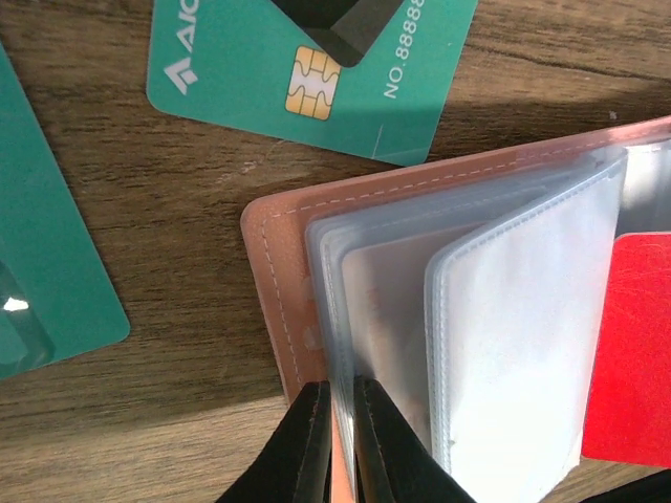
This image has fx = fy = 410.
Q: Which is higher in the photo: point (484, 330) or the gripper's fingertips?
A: In the photo, point (484, 330) appears higher than the gripper's fingertips.
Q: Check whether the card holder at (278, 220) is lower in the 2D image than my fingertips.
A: No.
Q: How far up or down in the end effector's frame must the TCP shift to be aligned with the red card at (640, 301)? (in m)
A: You'd move 0.022 m up.
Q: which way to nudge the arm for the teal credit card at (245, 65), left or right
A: Pretty sure it's left.
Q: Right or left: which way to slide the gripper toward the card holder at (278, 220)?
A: I'm going with left.
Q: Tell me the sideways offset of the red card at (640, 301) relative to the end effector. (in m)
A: 0.069 m to the right or so.
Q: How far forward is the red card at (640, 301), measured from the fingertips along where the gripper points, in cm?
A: 0.9 cm more.
